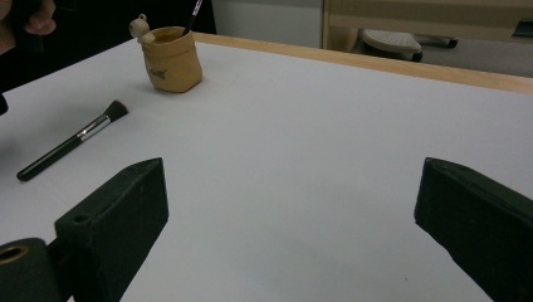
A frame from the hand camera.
What gripper opening do I need for the cup at (171, 55)? Answer in mm.
75 mm
Estimate the camera's range to the black brush at (116, 111). Answer in mm.
373 mm
